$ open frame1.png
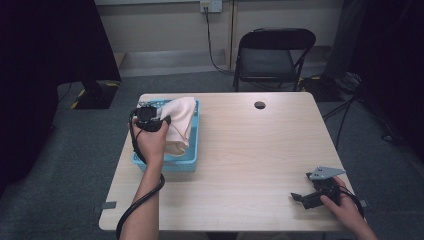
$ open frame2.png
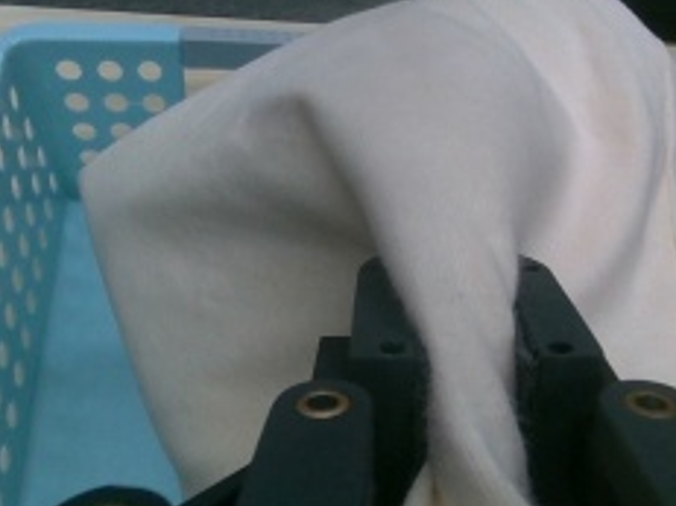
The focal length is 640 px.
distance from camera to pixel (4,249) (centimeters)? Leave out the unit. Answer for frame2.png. 22.9
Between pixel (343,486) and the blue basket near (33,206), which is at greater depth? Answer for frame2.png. blue basket near (33,206)
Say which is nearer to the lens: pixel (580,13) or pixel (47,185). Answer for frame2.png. pixel (580,13)
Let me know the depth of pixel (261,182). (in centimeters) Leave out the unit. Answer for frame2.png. 13.1
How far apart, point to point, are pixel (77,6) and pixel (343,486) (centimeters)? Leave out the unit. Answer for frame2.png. 161.4
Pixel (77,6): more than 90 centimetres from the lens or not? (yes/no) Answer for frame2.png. yes
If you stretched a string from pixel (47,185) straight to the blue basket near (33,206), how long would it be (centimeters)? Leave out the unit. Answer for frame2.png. 2.3
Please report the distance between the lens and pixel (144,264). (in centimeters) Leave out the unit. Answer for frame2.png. 15.2
